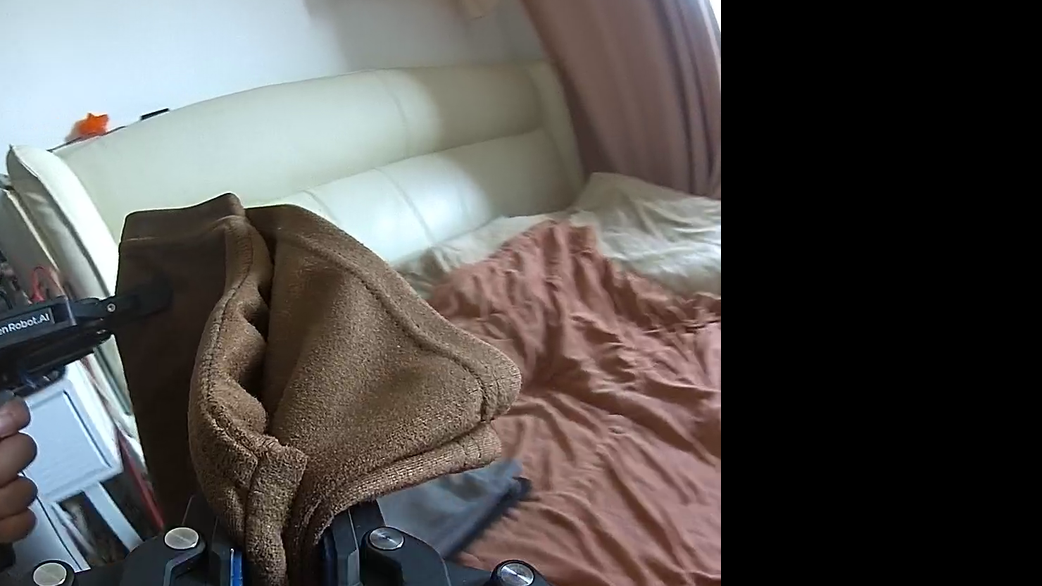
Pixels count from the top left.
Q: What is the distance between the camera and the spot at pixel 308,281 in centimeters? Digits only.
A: 11.8
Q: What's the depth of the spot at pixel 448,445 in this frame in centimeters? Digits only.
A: 9.5
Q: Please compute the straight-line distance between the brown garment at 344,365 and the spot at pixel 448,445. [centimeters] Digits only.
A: 3.0
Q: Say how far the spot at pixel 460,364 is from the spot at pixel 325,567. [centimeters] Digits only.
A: 5.5
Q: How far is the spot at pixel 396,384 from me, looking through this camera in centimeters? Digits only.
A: 10.0
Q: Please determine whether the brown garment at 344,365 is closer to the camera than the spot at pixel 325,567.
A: no
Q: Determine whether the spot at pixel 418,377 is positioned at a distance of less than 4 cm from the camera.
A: no
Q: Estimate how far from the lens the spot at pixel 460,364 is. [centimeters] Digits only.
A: 10.4
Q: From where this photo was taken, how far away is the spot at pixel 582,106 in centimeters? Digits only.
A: 126.3
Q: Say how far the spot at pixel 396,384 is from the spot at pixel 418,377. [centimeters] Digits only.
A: 0.6
